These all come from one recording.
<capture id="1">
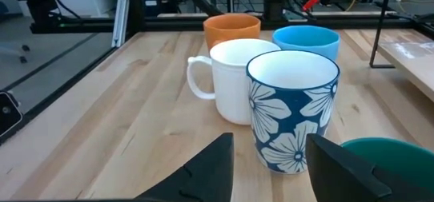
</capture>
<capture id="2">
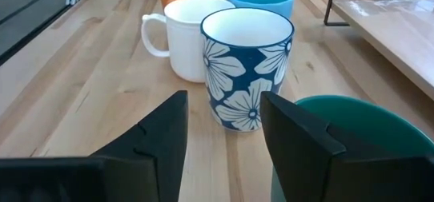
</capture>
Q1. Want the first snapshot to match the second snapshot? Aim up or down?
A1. down

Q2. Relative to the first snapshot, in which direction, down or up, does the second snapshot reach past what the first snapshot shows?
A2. down

